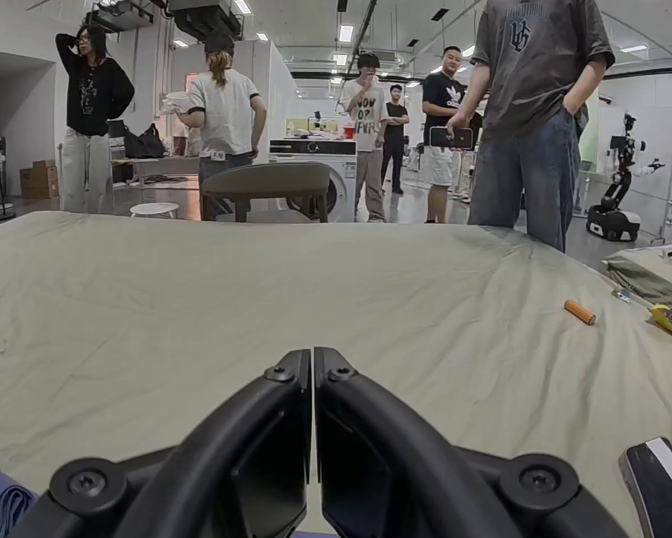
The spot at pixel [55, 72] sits 315.0 cm from the camera.
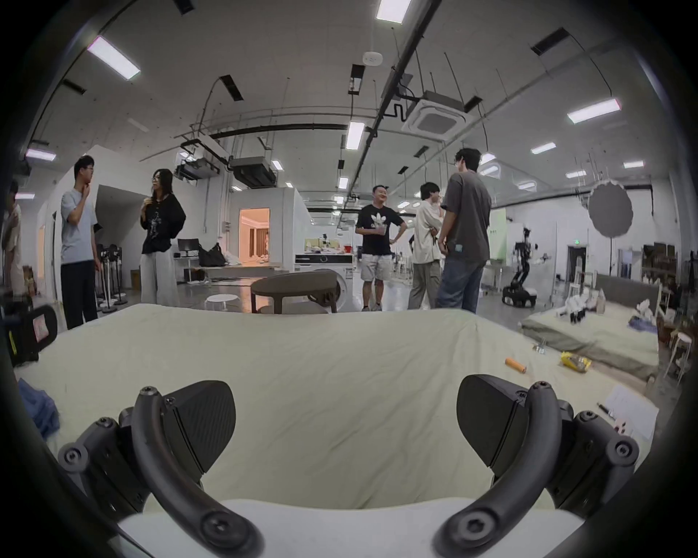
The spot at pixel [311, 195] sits 852.4 cm from the camera.
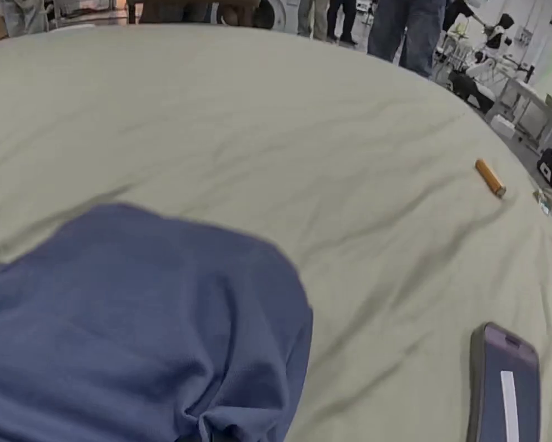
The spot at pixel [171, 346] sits 11.0 cm from the camera.
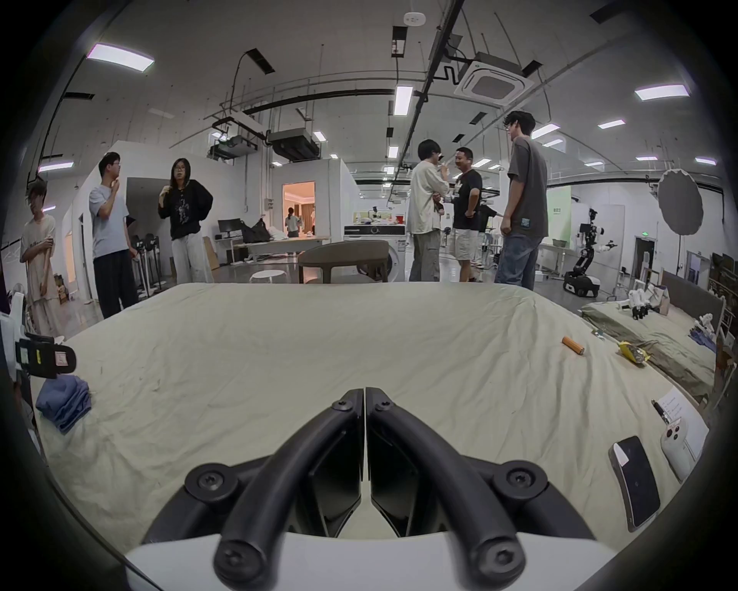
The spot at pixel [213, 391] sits 30.6 cm from the camera.
